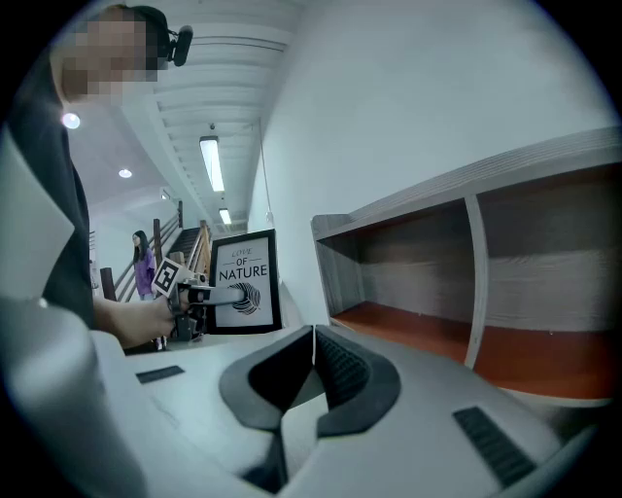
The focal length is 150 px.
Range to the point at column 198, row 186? 2212 mm
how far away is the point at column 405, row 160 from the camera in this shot 248 mm
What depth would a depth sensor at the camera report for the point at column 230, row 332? 236 mm
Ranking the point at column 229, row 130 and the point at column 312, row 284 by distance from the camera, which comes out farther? the point at column 229, row 130
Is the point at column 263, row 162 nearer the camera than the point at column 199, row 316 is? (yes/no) no
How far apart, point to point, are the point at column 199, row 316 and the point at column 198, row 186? 3081 mm
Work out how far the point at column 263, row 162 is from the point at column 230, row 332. 1574 mm
